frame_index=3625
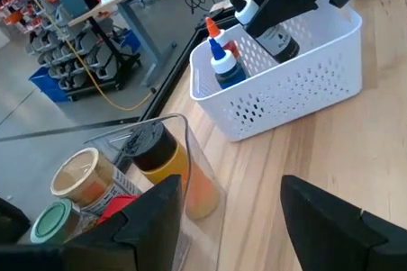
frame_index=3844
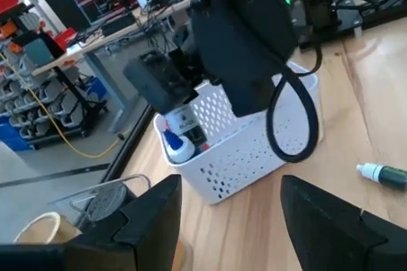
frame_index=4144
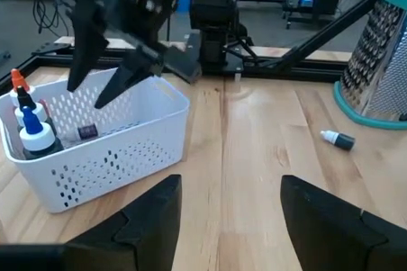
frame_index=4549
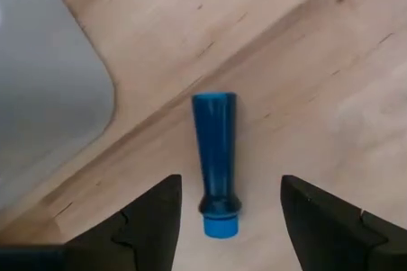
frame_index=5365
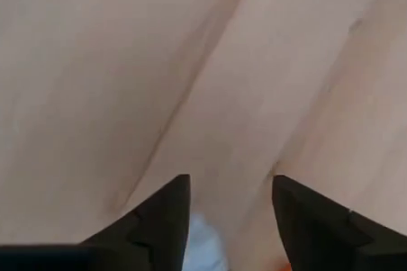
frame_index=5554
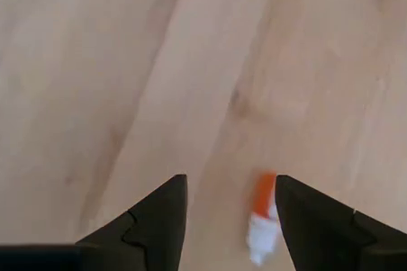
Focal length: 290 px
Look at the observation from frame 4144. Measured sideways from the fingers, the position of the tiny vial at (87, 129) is 7.0 in to the left.
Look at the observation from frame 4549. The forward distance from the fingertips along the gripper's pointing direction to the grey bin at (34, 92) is 0.2 in.
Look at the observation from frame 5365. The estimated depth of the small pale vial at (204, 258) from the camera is 4.9 in.
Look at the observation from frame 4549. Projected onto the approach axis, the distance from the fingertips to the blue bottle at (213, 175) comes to 0.9 in.
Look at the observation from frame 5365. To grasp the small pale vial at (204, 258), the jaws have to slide left.
